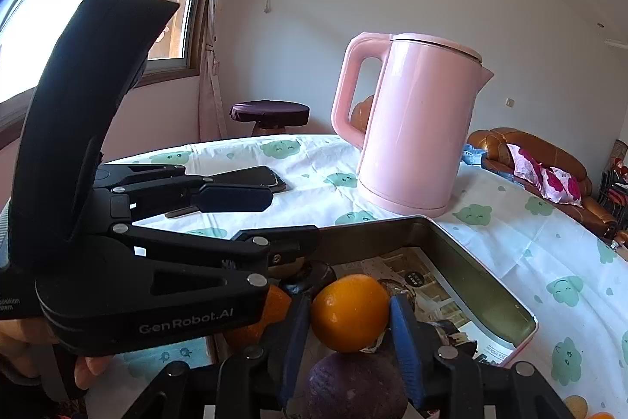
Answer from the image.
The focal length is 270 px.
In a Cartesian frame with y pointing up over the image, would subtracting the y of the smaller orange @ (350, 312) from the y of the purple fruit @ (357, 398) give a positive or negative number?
negative

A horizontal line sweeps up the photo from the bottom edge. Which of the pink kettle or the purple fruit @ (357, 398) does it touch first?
the purple fruit

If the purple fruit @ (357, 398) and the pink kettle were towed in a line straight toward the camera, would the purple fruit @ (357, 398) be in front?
yes

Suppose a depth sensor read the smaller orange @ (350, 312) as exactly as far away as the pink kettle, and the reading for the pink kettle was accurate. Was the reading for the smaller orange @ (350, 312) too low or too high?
too high

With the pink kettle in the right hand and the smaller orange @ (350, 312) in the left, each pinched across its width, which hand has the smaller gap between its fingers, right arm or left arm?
left arm

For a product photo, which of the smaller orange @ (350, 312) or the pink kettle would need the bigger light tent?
the pink kettle

